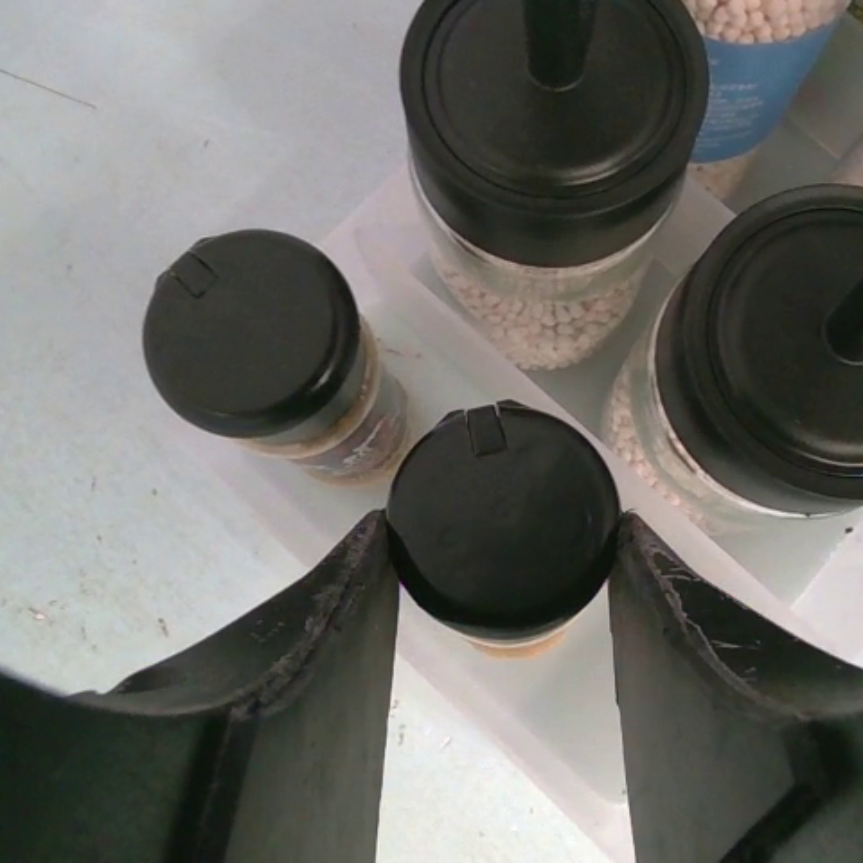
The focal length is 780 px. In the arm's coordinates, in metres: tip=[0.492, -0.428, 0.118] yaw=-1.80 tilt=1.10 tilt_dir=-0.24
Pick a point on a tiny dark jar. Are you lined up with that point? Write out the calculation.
Tiny dark jar: at (504, 513)
Going straight down, the gripper lands at: (506, 526)
Gap right in the picture ≈ -0.001 m
Gap up in the picture ≈ 0.000 m
Picture right, in the arm's axes = (cos(yaw), sin(yaw)) = (cos(-1.80), sin(-1.80)) = (-0.227, -0.974)
Picture up, in the arm's axes = (-sin(yaw), cos(yaw)) = (0.974, -0.227)
Move = gap right · picture right + gap up · picture up = -0.001 · (-0.227, -0.974) + 0.000 · (0.974, -0.227) = (0.000, 0.001) m
New position = tip + move = (0.492, -0.428) + (0.000, 0.001) = (0.492, -0.427) m
Length of the move = √(0.000² + 0.001²) = 0.001 m
Lined up (within 0.02 m)? 0.001 < 0.02, so yes
